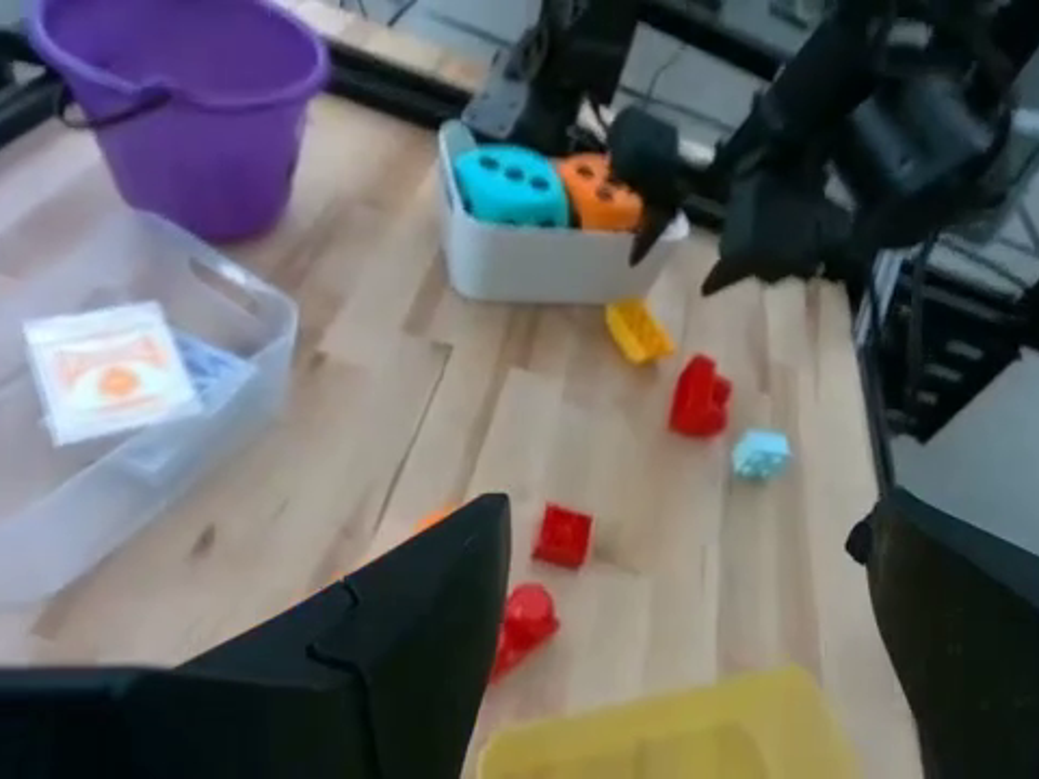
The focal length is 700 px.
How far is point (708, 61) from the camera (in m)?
1.072
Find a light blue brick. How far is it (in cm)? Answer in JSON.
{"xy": [760, 453], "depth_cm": 52.4}
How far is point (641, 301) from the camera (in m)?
0.630
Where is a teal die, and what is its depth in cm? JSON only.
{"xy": [509, 185], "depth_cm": 54.7}
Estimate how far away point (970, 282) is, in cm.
81.8
